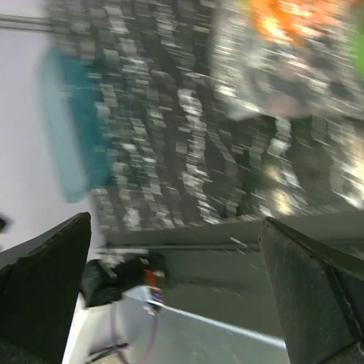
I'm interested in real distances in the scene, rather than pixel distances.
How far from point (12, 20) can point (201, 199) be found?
2.829 ft

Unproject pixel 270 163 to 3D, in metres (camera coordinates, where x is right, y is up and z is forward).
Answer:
(0.102, 0.021, 0.345)

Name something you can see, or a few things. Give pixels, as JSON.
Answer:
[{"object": "bag", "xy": [294, 61]}]

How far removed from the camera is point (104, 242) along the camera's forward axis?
834 mm

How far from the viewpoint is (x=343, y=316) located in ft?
0.239

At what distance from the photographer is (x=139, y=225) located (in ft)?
2.105

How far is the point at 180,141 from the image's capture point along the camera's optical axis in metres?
0.465

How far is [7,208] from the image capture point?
81.0 centimetres

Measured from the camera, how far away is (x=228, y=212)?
1.364ft

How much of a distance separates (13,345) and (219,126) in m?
0.350

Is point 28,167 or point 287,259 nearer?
point 287,259

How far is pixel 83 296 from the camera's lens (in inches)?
21.92

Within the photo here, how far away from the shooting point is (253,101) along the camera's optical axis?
295 millimetres

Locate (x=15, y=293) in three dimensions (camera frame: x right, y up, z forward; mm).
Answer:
(-45, -30, 79)

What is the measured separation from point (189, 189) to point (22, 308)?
0.398 metres

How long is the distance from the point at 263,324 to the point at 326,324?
0.361 metres

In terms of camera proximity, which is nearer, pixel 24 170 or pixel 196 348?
pixel 196 348
